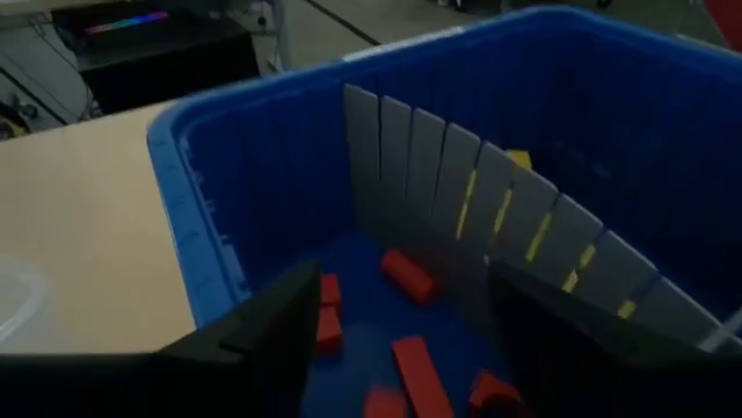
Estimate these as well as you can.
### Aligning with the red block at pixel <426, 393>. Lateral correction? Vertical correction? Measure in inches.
1.2 to the right, 7.0 down

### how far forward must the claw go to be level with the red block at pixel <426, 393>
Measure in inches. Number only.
5.2

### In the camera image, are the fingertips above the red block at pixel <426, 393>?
yes

